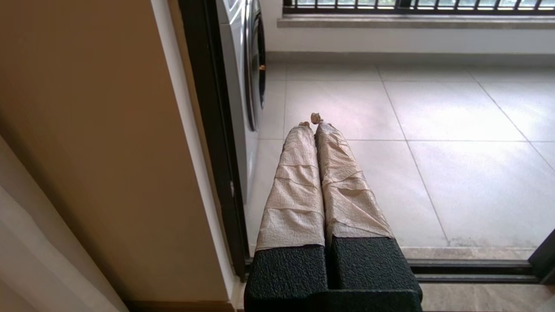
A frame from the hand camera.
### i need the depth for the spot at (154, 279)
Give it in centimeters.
75.4 centimeters

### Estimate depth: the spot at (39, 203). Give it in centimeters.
48.1 centimeters

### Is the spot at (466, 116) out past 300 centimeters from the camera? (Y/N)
N

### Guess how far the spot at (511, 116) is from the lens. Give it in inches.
63.3 inches

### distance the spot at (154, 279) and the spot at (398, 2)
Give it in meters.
1.905 meters

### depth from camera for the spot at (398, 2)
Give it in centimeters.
186.9 centimeters

